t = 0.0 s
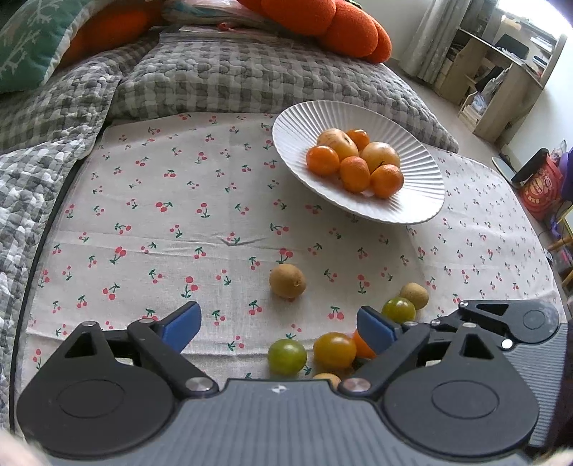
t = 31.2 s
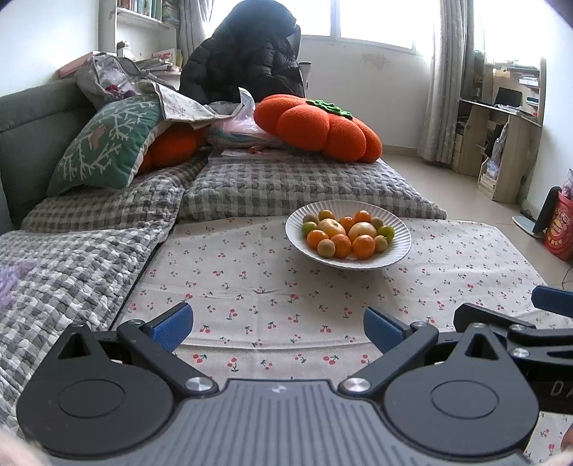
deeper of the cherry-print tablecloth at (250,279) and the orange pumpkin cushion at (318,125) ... the orange pumpkin cushion
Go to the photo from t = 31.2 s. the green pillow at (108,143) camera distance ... 49.6 cm
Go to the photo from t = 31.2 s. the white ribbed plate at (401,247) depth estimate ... 39.8 cm
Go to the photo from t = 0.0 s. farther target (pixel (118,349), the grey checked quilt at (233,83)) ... the grey checked quilt at (233,83)
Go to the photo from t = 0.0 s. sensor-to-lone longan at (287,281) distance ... 20.5 cm
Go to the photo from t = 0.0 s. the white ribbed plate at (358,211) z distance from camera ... 22.1 cm
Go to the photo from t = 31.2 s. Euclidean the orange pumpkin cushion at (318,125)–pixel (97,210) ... 55.2 cm
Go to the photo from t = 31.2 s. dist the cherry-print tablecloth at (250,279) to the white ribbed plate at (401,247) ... 24.4 cm
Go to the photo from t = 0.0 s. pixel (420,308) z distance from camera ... 21.5 cm
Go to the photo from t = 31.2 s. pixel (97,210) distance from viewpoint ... 50.3 cm
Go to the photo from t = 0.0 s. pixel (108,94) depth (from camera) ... 26.1 cm
